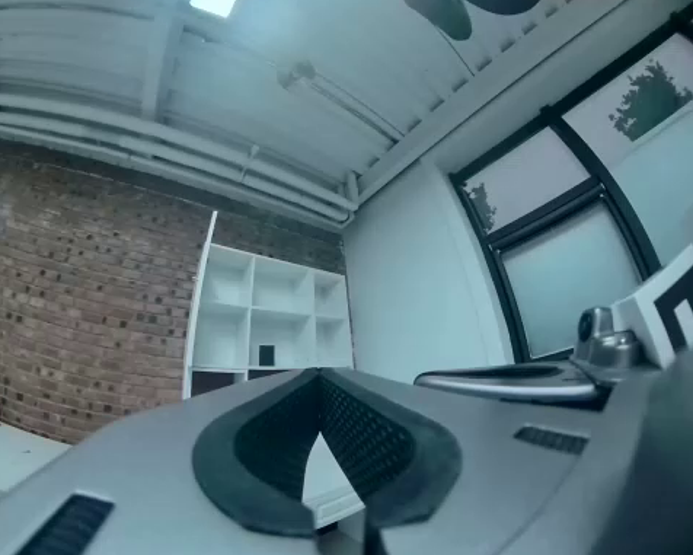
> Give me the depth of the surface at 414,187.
1.64 meters.
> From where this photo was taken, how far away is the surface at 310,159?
Looks like 1.71 meters.
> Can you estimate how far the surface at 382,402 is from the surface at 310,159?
~1.98 meters
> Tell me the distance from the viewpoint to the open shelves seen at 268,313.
1.21 meters, roughly.
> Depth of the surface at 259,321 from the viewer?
Roughly 1.32 meters.
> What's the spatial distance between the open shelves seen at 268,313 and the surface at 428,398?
Roughly 1.24 meters.
